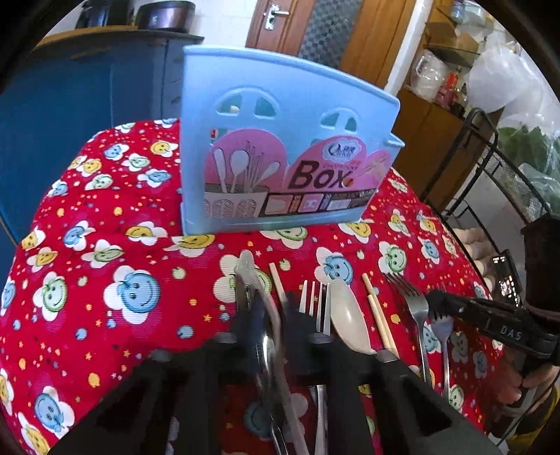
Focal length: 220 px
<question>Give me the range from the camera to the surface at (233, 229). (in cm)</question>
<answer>16.4</answer>
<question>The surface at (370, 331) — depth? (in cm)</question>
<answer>14.0</answer>
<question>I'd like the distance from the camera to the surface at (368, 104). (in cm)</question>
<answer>11.2</answer>
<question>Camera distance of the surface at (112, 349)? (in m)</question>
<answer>0.089</answer>
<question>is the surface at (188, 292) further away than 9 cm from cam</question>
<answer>Yes.</answer>
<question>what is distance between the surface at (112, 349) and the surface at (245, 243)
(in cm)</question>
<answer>11.8</answer>
